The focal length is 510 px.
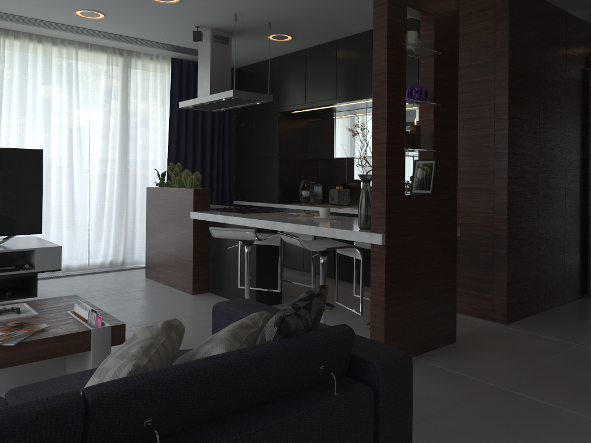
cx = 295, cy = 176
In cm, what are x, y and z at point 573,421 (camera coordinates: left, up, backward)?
(-124, -109, -227)

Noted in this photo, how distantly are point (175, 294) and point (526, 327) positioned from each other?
2927mm

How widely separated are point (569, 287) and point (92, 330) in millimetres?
3978

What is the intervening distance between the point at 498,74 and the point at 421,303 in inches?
73.9

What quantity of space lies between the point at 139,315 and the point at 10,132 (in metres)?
2.66

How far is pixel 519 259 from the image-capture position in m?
3.90

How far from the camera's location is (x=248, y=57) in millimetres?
6287

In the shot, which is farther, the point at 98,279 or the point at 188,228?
the point at 98,279

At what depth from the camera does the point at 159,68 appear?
249 inches

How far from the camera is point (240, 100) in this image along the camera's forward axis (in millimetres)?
4803

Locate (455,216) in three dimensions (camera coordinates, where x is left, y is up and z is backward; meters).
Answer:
(-1.05, -0.26, -3.35)

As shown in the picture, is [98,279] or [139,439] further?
[98,279]

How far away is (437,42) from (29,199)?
3.37m

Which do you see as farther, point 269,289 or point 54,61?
point 54,61

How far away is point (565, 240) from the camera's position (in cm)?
444

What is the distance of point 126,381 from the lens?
1157 millimetres

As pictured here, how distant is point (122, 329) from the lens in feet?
8.26

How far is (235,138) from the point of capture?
6895 mm

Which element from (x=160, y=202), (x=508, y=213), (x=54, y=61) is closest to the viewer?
(x=508, y=213)

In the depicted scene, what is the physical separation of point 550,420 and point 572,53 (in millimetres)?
3389

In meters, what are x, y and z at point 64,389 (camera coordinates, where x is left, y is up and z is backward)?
(0.82, -0.76, -1.82)

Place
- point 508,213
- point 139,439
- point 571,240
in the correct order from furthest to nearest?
point 571,240, point 508,213, point 139,439

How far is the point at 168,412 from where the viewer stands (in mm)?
1213
